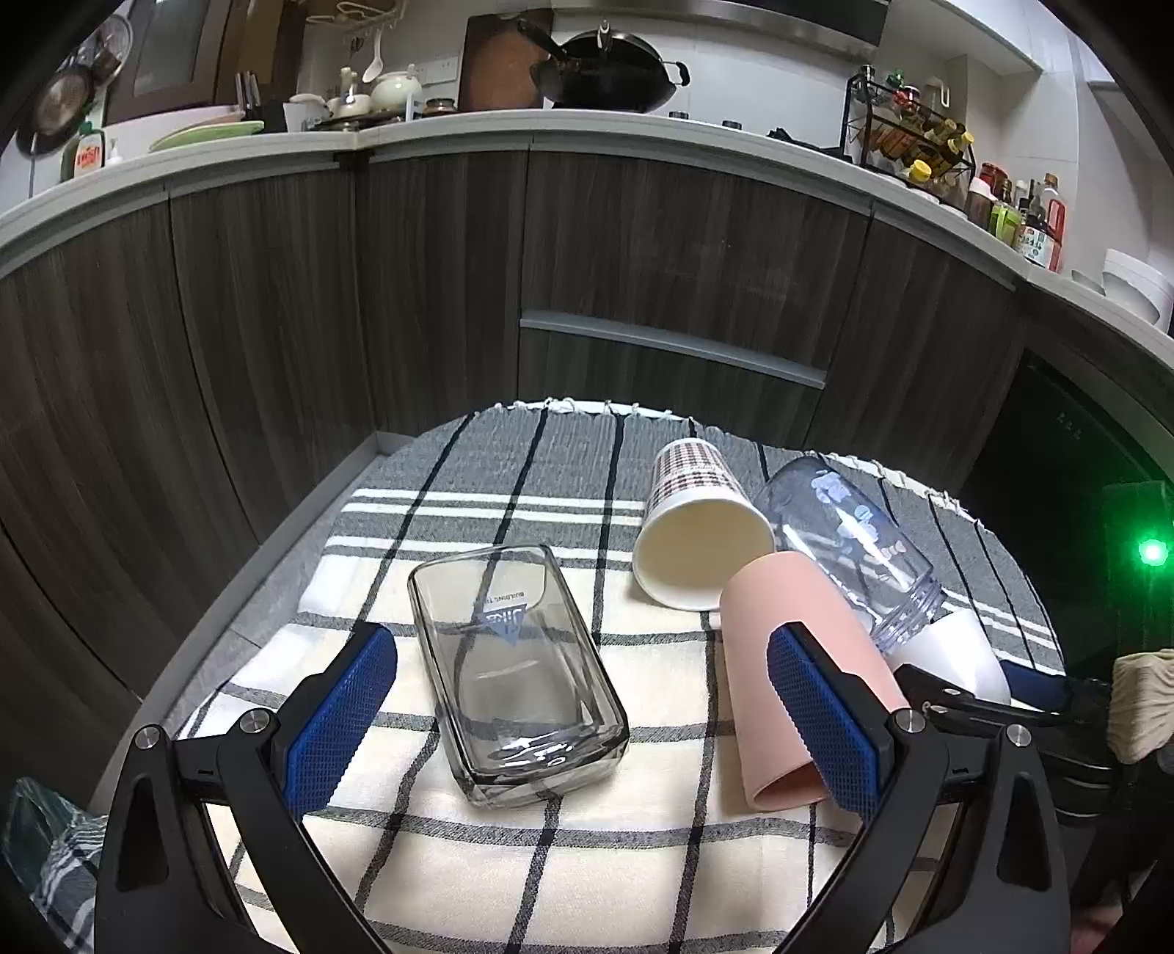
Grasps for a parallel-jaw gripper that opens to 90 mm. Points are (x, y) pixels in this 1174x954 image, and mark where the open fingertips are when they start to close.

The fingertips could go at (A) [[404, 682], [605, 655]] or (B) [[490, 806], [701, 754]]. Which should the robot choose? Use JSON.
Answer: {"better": "A", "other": "finger_hits_object"}

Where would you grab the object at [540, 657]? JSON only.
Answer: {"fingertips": [[408, 696], [602, 649]]}

